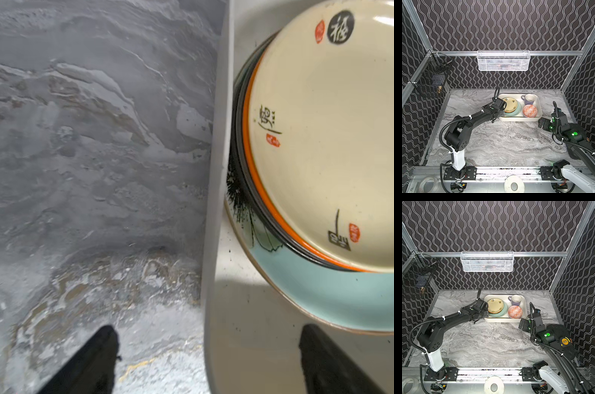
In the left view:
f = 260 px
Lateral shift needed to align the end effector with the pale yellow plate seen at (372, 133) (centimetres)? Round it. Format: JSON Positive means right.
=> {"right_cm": 10}
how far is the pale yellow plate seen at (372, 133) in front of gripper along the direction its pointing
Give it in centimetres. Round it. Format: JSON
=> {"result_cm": 10}
